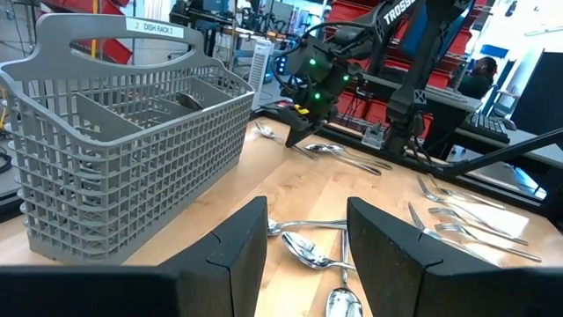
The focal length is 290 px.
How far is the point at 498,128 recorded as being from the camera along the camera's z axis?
1.073m

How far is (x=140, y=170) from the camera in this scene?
24.9 centimetres

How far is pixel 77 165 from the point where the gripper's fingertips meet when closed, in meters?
0.193

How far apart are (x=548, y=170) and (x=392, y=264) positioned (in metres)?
1.207

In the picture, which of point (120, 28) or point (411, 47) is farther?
point (411, 47)

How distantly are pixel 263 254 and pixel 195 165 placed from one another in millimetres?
281

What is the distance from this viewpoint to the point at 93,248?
25.0cm

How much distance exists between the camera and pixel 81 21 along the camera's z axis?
0.249m

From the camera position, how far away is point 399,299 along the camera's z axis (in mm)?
70

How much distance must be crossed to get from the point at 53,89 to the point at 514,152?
83.9 centimetres

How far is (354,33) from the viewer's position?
52.4cm

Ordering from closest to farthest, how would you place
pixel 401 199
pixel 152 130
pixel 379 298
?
1. pixel 379 298
2. pixel 152 130
3. pixel 401 199

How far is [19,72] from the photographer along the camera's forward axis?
0.714 feet

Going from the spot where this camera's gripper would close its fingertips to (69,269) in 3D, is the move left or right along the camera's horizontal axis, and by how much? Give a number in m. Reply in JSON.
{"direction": "left", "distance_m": 0.037}

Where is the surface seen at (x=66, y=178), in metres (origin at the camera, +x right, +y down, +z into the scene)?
(-0.169, 0.013, 0.219)

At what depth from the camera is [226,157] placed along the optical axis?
449 mm

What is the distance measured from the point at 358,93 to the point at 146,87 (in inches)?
43.14

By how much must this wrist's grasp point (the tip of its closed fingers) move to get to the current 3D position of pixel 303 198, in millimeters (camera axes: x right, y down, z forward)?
(21, 41, 349)

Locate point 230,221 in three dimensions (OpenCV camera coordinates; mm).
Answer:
(-15, 17, 81)

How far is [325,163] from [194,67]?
0.326 meters

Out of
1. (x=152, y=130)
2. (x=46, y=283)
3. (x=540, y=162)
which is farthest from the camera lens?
(x=540, y=162)

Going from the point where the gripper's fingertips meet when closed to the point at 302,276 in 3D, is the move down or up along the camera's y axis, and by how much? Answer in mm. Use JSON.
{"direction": "down", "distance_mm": 106}

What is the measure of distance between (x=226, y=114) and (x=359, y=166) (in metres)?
0.362

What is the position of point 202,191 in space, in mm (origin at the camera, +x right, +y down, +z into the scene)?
(-114, 42, 400)

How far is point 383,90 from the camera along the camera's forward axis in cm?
116.8

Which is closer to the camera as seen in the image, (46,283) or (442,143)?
(46,283)

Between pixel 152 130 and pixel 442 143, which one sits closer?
pixel 152 130
